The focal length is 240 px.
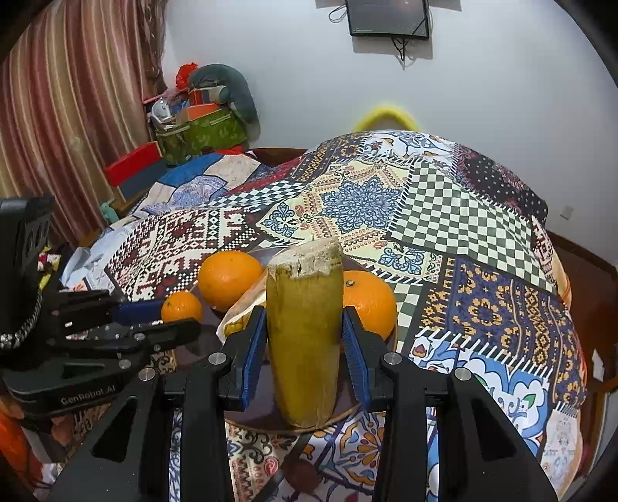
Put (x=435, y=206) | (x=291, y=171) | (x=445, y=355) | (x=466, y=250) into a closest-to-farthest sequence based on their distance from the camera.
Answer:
(x=445, y=355) → (x=466, y=250) → (x=435, y=206) → (x=291, y=171)

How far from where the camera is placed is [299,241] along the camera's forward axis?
303 mm

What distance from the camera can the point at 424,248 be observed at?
261 mm

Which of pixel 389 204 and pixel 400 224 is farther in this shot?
pixel 389 204

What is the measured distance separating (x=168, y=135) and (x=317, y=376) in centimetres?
170.8

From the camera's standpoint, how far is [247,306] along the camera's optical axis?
14.8cm

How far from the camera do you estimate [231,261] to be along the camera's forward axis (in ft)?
0.66

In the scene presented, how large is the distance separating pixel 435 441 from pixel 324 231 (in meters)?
0.27

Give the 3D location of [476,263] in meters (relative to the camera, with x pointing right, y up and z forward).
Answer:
(0.204, -0.009, 0.225)

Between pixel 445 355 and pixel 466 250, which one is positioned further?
pixel 466 250

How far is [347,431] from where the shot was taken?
0.416 feet

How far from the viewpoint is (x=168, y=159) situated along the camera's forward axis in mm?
1433

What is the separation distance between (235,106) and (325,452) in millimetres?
1677

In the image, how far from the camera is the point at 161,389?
0.06 m

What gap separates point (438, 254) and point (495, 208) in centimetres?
20.3

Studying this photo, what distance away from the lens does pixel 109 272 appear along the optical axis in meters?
0.30

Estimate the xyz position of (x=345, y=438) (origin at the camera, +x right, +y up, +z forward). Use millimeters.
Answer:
(29, -121, 123)
